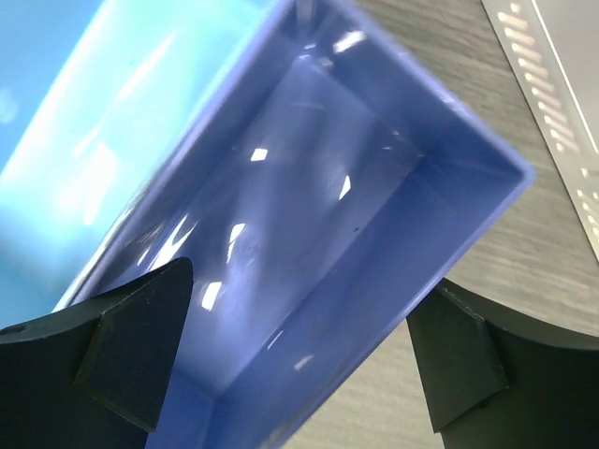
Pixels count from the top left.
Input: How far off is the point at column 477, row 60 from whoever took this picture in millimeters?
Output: 151mm
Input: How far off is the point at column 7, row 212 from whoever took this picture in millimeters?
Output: 162mm
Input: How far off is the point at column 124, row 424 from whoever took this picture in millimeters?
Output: 94mm
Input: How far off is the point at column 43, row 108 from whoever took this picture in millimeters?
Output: 151mm
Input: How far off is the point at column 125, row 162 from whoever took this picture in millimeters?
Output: 156mm
